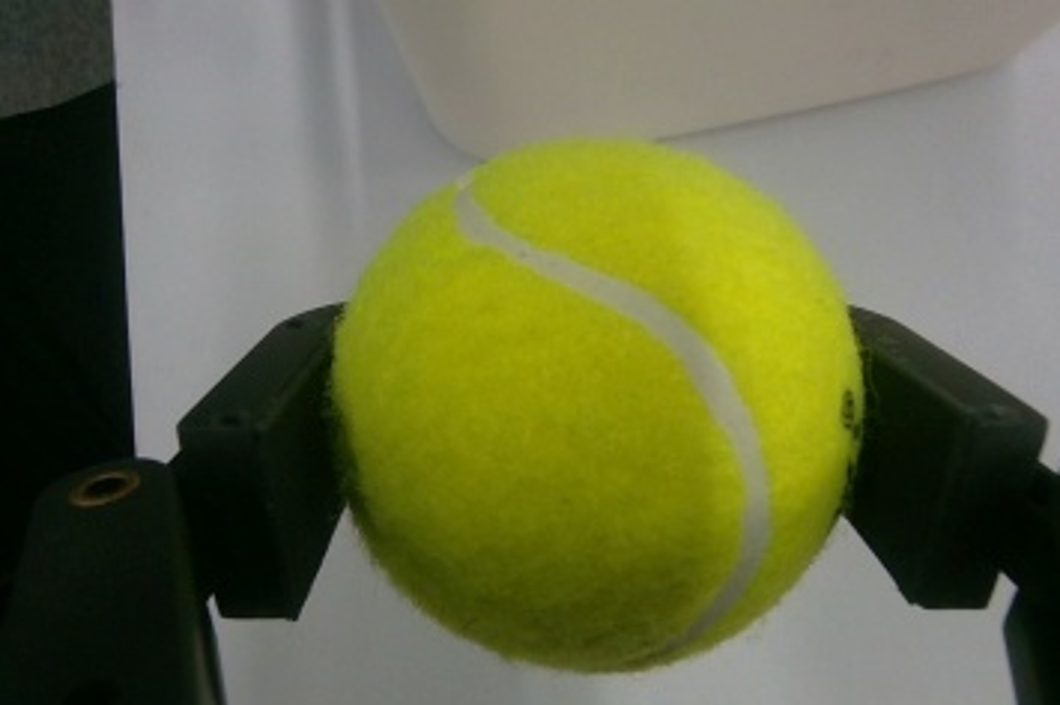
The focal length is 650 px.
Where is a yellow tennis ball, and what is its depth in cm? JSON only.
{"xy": [598, 365], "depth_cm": 6.8}
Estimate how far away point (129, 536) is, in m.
0.063
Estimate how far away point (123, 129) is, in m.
0.283
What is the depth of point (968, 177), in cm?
26.1
